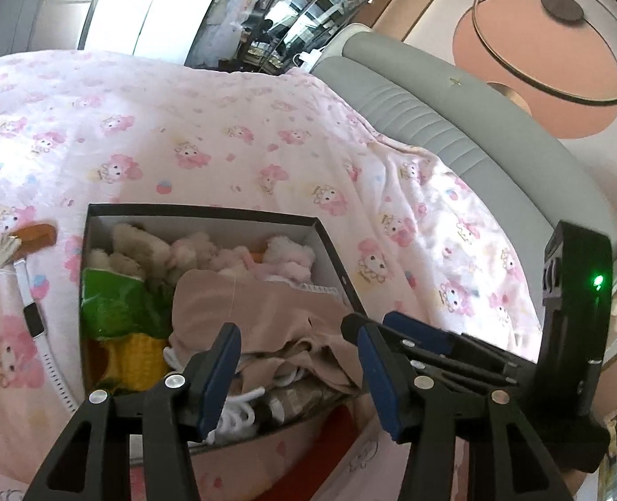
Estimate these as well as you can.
Please compare the grey headboard at (454, 126) and the green packet at (116, 304) and say which is nearer to the camera. Answer: green packet
Which one's further back, the black box at (205, 212) or the yellow corn toy at (138, 356)? Answer: black box
If you stretched a string from the surface at (379, 343) straight to the grey headboard at (454, 126), how long would it be, in cm? Digits only. Answer: 90.1
Give the depth of the beige cloth at (254, 312) relative to the camera. I need it in cm. Digits only. Answer: 21.2
ok so the surface at (286, 30) and the surface at (165, 246), which one is further away from the camera in this shot Answer: surface at (286, 30)
